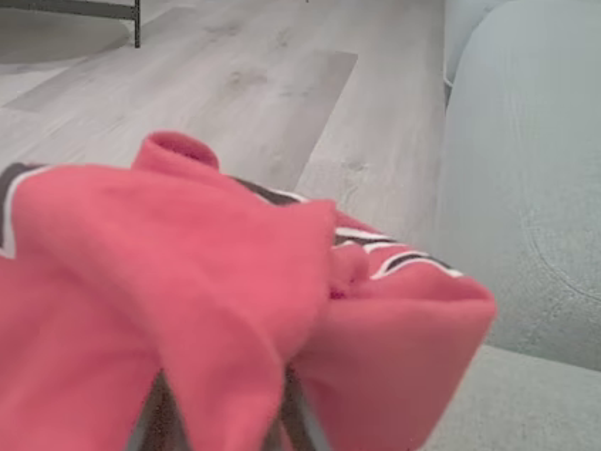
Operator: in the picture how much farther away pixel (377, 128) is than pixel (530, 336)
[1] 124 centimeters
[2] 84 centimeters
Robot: [1]
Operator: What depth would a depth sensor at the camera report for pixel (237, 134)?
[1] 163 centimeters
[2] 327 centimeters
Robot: [1]
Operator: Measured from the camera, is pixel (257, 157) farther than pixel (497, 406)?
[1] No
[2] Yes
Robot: [2]
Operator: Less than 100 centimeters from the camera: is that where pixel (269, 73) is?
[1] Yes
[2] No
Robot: [2]
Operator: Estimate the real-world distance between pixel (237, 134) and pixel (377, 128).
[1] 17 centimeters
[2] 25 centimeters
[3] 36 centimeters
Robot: [3]
